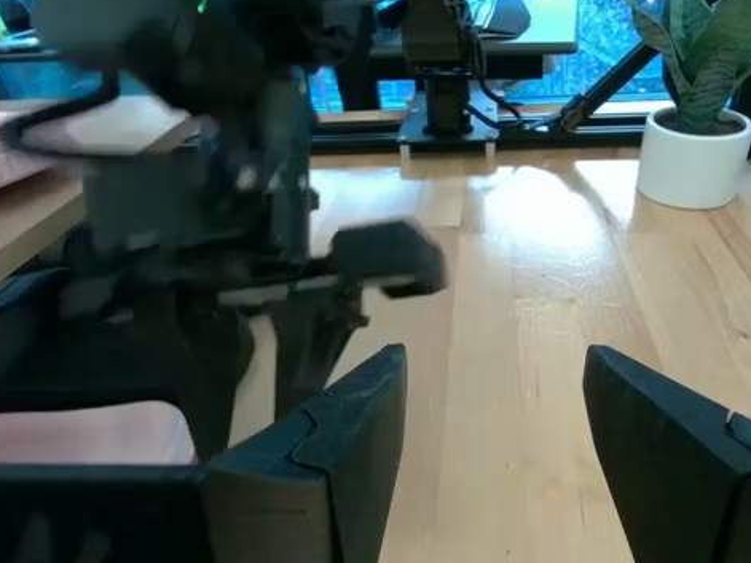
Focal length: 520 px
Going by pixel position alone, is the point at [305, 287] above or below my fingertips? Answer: above
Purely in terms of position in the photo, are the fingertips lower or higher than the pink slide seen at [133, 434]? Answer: higher
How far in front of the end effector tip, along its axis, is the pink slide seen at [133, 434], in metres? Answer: approximately 0.139 metres
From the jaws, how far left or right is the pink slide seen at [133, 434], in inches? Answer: 7.2 inches to the left
